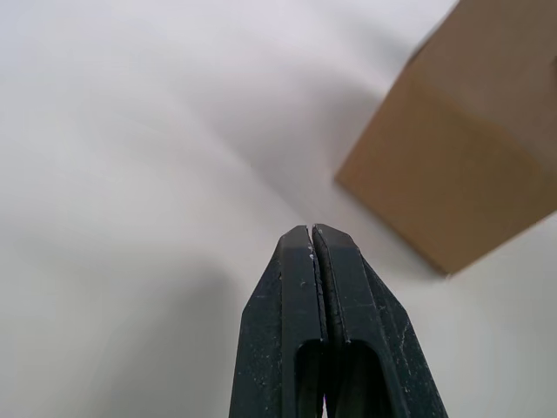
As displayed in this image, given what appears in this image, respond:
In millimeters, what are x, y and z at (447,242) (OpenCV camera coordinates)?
(60, 12, 120)

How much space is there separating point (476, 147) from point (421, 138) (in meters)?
0.016

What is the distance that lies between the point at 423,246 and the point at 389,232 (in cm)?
1.5

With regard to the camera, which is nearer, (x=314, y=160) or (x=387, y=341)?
(x=387, y=341)

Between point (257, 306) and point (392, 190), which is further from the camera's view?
point (392, 190)

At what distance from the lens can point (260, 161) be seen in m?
0.139

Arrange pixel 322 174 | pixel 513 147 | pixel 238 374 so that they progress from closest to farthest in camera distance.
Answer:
1. pixel 238 374
2. pixel 513 147
3. pixel 322 174

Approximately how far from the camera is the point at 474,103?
0.095 metres

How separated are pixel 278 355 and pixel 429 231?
0.088 metres

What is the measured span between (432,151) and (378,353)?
0.075 meters

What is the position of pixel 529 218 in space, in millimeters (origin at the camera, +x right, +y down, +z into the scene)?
(75, 3, 102)

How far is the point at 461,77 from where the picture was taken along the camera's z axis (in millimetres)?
97

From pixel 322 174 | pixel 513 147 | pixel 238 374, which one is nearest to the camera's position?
pixel 238 374

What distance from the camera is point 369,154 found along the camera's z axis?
4.69 inches

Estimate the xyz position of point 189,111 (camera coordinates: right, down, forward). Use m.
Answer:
(-0.038, -0.040, 0.143)

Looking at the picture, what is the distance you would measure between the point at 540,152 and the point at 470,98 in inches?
0.92

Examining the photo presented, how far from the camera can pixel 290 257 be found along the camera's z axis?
0.235ft

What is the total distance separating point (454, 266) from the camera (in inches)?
4.89

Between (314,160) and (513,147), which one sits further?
(314,160)

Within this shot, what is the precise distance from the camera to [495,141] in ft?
0.312

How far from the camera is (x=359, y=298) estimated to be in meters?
0.062

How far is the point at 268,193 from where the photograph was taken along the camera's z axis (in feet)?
0.437
